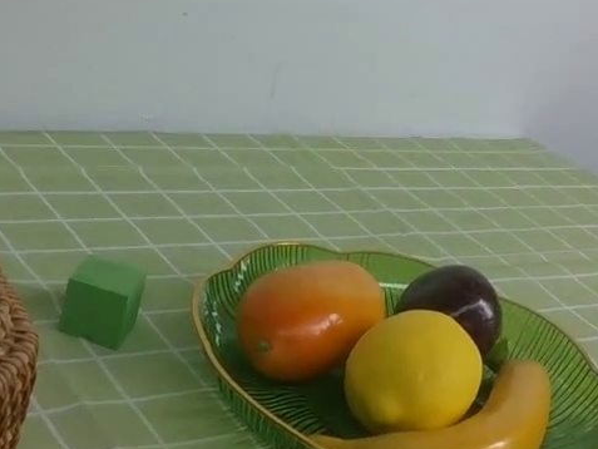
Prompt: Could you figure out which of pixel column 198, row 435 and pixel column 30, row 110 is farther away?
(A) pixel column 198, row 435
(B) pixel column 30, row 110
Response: B

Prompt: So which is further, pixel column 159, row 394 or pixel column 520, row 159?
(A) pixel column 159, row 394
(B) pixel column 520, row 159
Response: B

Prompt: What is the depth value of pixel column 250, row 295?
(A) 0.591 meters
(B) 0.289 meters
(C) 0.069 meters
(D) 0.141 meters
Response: A

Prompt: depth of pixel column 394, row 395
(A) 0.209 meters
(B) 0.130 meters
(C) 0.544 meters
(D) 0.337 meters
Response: C

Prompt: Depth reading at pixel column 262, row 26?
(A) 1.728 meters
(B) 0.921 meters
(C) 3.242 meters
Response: B

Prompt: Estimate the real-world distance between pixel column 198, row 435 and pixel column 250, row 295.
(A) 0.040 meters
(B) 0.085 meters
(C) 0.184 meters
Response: B

